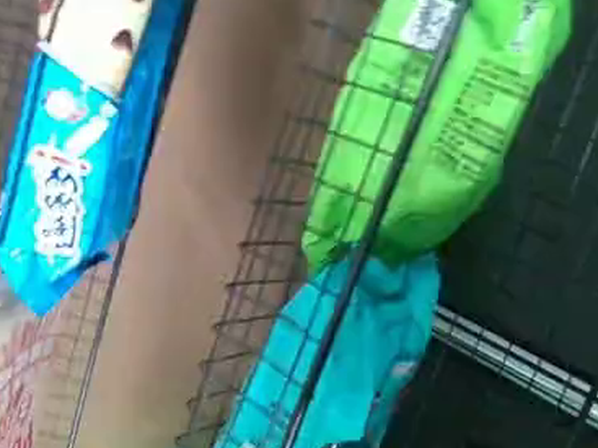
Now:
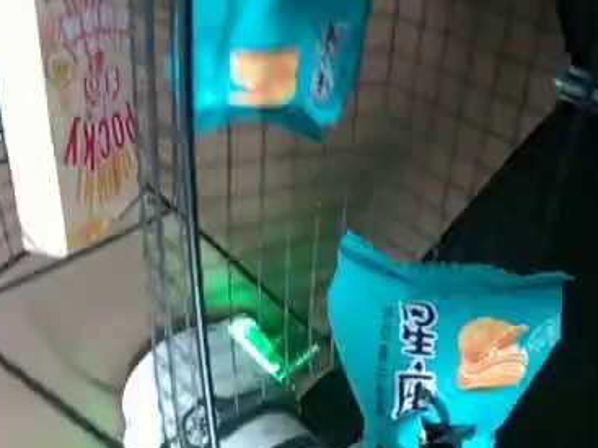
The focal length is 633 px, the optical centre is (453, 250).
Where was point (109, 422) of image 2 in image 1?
out of view
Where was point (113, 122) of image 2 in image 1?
out of view
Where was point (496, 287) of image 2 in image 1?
moved
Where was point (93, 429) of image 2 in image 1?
out of view
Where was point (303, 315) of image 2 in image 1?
out of view
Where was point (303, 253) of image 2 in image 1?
out of view
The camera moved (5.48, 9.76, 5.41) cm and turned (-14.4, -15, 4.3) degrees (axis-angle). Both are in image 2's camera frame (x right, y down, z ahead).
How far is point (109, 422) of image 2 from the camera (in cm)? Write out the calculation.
In image 1: out of view, so can't triangulate
Estimated depth ≈ 65.6 cm
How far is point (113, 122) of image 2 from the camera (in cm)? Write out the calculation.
In image 1: out of view, so can't triangulate
Estimated depth ≈ 34.9 cm
